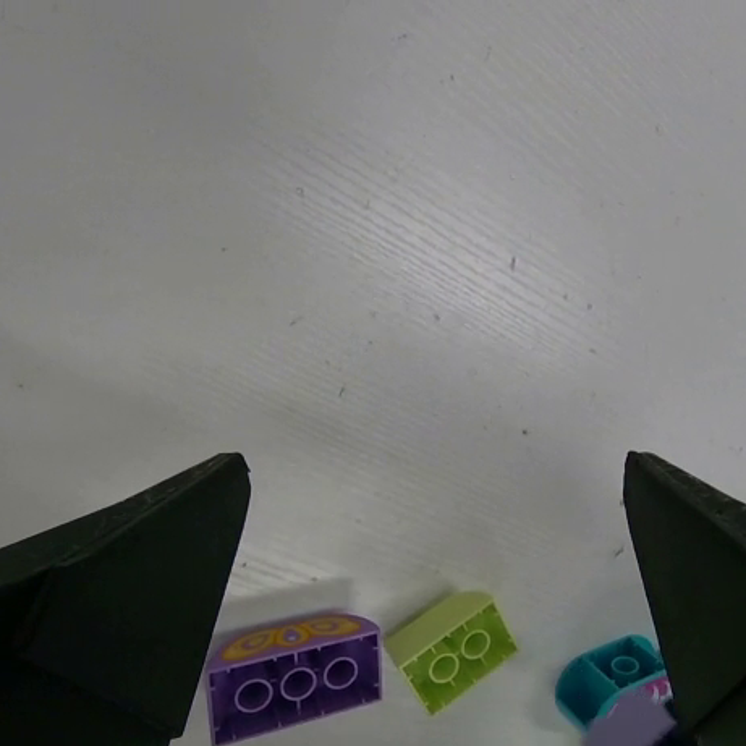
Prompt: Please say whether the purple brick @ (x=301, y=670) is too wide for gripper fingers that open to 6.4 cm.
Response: No

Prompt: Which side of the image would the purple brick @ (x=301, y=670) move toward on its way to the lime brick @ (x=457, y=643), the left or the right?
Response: Right

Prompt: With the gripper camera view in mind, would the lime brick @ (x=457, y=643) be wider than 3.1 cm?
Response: Yes

